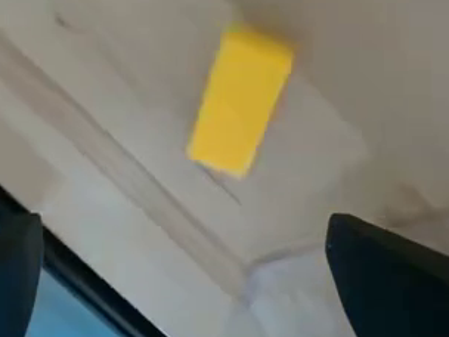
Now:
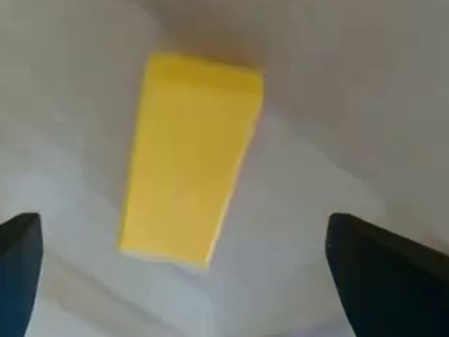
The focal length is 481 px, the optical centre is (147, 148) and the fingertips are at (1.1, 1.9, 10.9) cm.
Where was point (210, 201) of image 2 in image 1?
[250, 130]
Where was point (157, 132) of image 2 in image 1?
[223, 78]
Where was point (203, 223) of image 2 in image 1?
[244, 145]
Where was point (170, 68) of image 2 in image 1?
[237, 36]
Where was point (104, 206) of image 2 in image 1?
[181, 127]
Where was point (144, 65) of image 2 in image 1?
[221, 30]
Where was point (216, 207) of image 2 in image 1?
[254, 135]
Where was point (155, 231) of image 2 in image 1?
[212, 147]
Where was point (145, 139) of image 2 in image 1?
[215, 82]
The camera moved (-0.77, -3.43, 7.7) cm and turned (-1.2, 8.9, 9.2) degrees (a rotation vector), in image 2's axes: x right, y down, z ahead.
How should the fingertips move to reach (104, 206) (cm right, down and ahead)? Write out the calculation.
Match in image 1: (181, 127)
Lens distortion: small
Without the rotation = (181, 127) rotated by (1.2, -8.9, -9.2) degrees = (102, 118)
Disparity in y = 118 - 206 = -88 px
Pixels from centre = 118 - 148 = -30 px
Depth = (focal length × move down - pixels from centre × move ahead) / disparity = (481 × (-3.43) - (-30) × 7.7) / (-88) = (-1649.83 - (-231)) / (-88) = -1418.83 / (-88) = 16.1 cm
Right of the camera = (x - centre x) × depth / focal length = (104 - 147) × 16.1 / 481 = -1.4 cm
Down from the camera = (y - centre y) × depth / focal length = (206 - 148) × 16.1 / 481 = 1.9 cm
From the fingertips = (right, down, depth) - fingertips = (-1.4, 1.9, 16.1) - (1.1, 1.9, 10.9) = (-2.5, 0.0, 5.2) cm
If I closed now, would that point be between the fingertips? no
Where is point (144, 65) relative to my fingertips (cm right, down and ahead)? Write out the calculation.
Match in image 1: (221, 30)
Lens distortion: small
Without the rotation = (221, 30) rotated by (1.2, -8.9, -9.2) degrees = (126, 16)
Disparity in y = 16 - 65 = -49 px
Pixels from centre = 16 - 148 = -132 px
Depth = (focal length × move down - pixels from centre × move ahead) / disparity = (481 × (-3.43) - (-132) × 7.7) / (-49) = (-1649.83 - (-1016.4)) / (-49) = -633.43 / (-49) = 12.9 cm
Right of the camera = (x - centre x) × depth / focal length = (144 - 147) × 12.9 / 481 = -0.1 cm
Down from the camera = (y - centre y) × depth / focal length = (65 - 148) × 12.9 / 481 = -2.2 cm
From the fingertips = (right, down, depth) - fingertips = (-0.1, -2.2, 12.9) - (1.1, 1.9, 10.9) = (-1.2, -4.1, 2.0) cm
If I closed now, would that point be between the fingertips? no
